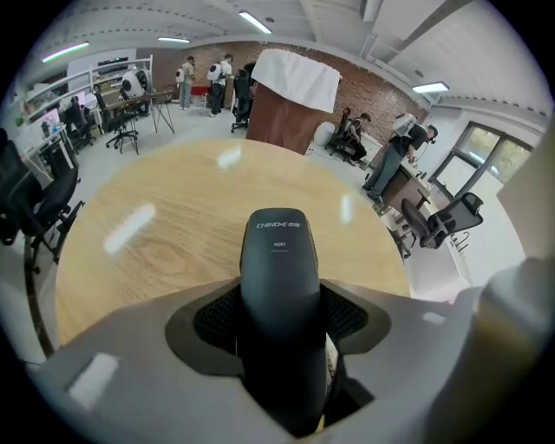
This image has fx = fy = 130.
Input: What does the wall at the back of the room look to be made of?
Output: It looks like reddish-brown brick.
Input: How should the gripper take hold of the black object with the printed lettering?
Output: Close the jaws evenly on its two sides and use moderate force so it doesn't slip or get scuffed.
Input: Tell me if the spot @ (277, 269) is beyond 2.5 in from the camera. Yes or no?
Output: Yes
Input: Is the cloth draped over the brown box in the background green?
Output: No, it's white.
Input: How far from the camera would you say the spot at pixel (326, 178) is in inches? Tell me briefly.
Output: About 11.6 in.
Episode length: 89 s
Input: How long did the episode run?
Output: The episode ran for 89 s.
